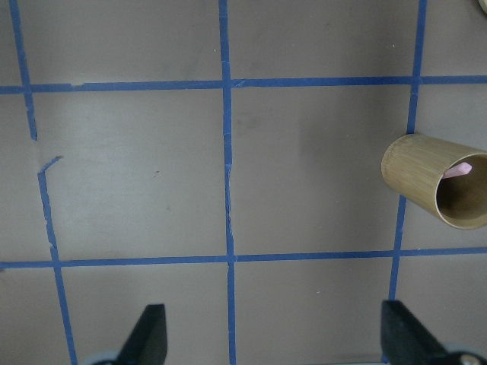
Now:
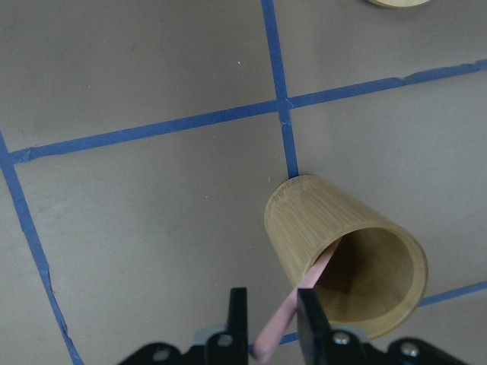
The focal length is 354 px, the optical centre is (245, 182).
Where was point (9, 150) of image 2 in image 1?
[231, 78]
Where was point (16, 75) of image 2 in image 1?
[250, 29]
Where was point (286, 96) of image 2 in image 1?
[419, 74]
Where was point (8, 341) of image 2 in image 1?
[189, 210]
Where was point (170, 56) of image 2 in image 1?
[349, 34]
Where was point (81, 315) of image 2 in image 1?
[241, 202]
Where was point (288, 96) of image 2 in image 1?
[421, 75]
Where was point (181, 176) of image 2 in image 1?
[334, 117]
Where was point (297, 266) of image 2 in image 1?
[426, 174]
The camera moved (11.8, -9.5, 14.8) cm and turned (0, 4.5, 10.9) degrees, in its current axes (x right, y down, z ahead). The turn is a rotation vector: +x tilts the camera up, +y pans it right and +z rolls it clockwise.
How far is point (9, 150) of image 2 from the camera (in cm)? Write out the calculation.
In image 1: (231, 78)
Lens distortion: small
Without the rotation = (231, 78) rotated by (0, -4.5, -10.9) degrees = (184, 84)
Parallax in x = 184 − 9 = 175 px
Pixels from centre = 184 − 245 = -61 px
Depth = (focal length × move right − pixels from centre × move ahead) / parallax = (354 × 11.8 − (-61) × 14.8) / 175 = (4177.2 − (-902.8)) / 175 = 5080 / 175 = 29.0 cm
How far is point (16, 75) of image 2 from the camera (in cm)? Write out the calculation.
In image 1: (250, 29)
Lens distortion: small
Without the rotation = (250, 29) rotated by (0, -4.5, -10.9) degrees = (193, 33)
Parallax in x = 193 − 16 = 177 px
Pixels from centre = 193 − 245 = -52 px
Depth = (focal length × move right − pixels from centre × move ahead) / parallax = (354 × 11.8 − (-52) × 14.8) / 177 = (4177.2 − (-769.6)) / 177 = 4946.8 / 177 = 27.9 cm
